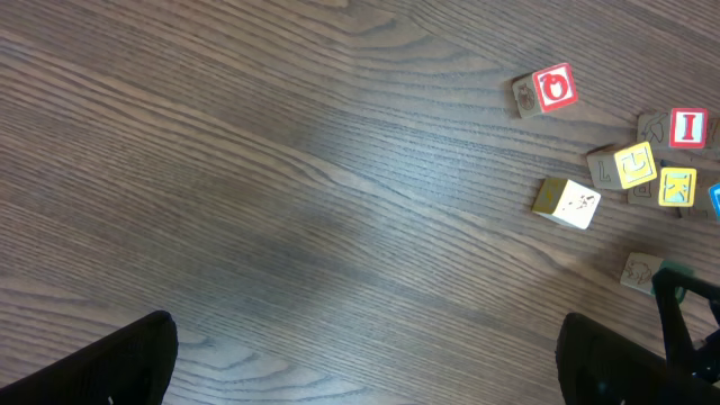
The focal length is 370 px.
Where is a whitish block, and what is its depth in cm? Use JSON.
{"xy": [566, 201], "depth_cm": 27.2}
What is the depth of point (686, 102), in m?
0.308
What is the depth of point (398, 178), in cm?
28.9
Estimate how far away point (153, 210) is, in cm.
27.4
